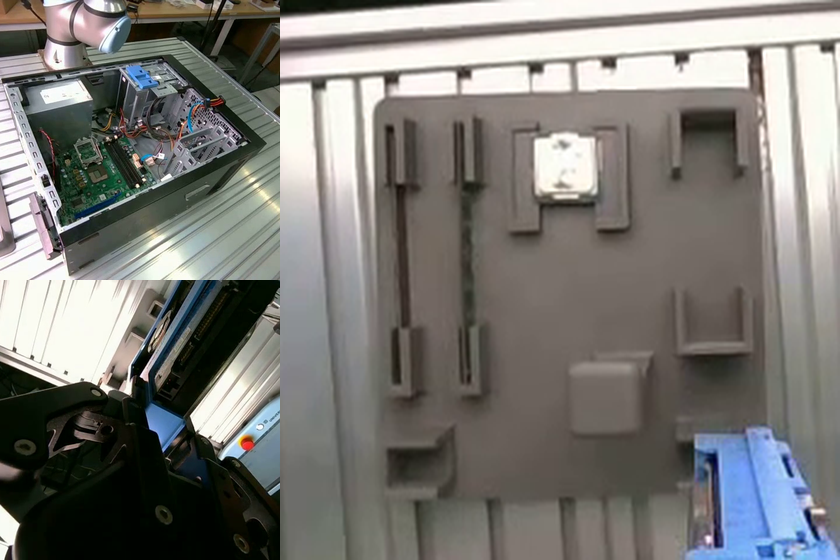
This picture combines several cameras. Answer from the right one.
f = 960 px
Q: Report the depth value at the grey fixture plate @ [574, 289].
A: Approximately 51.4 cm.
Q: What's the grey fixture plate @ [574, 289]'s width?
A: Approximately 20.4 cm.
